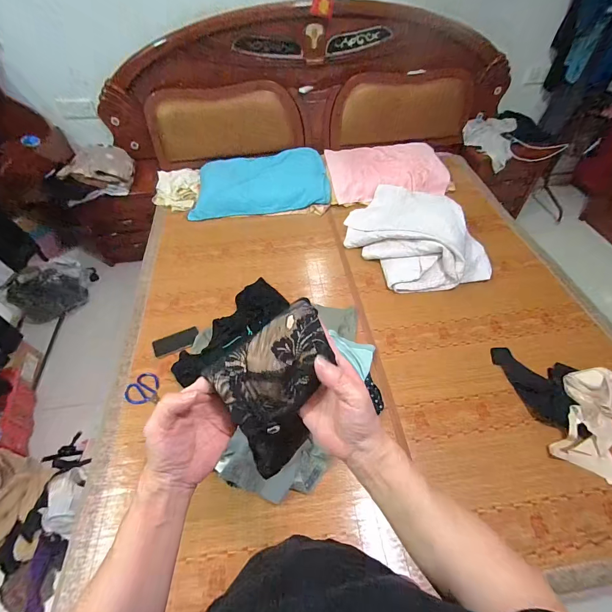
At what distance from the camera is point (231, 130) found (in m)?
1.84

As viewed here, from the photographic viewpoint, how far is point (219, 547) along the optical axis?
0.78 meters

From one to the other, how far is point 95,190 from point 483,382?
1.88 meters

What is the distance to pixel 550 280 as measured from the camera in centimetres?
122.6

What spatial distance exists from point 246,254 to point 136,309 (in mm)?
509

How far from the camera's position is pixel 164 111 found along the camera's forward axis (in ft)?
5.38

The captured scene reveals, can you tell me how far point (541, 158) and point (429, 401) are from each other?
1.47 m

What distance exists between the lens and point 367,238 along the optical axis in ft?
4.70

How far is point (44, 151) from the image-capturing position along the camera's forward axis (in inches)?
65.02

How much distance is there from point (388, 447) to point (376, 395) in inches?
27.76

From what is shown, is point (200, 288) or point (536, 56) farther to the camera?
point (536, 56)

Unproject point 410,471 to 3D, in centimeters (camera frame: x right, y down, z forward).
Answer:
(10.7, 16.9, 32.9)

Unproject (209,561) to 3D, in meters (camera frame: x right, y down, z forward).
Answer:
(-0.230, 0.607, 0.766)

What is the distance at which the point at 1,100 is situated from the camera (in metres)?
1.47

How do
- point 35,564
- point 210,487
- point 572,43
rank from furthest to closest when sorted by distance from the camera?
1. point 572,43
2. point 35,564
3. point 210,487

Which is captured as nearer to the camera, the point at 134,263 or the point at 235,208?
the point at 235,208

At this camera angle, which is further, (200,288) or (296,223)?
(296,223)

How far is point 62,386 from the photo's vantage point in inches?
69.51

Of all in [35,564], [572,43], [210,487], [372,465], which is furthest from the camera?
[572,43]

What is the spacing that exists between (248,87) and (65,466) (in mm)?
1981

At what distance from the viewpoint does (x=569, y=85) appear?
165.2cm

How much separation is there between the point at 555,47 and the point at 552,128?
37.9 cm

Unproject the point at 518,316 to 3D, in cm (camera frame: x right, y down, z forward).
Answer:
(76.4, 3.7, 115.8)
